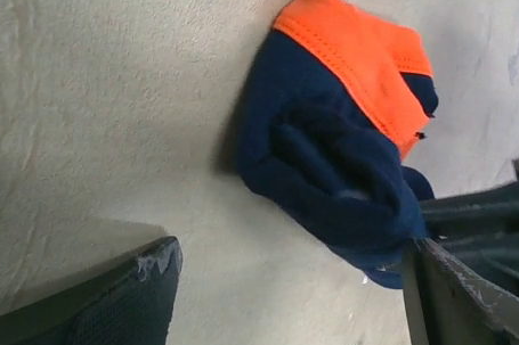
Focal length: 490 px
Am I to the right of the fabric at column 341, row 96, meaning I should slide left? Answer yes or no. no
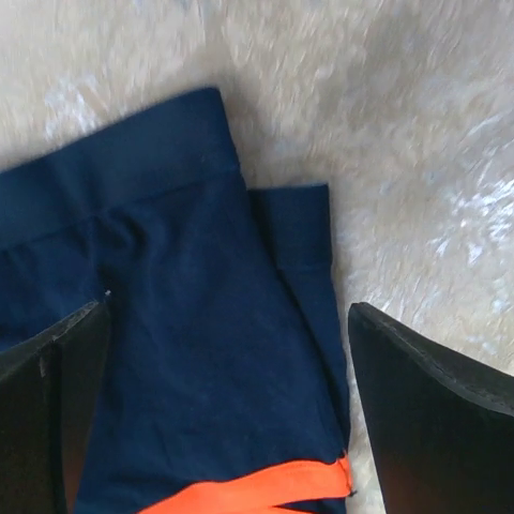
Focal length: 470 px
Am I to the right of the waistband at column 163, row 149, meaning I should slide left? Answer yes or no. yes
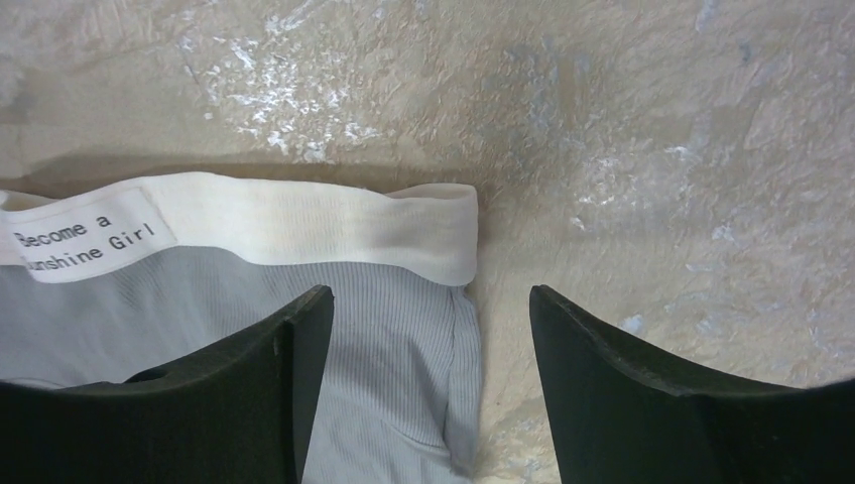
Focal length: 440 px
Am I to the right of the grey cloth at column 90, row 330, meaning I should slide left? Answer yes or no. yes
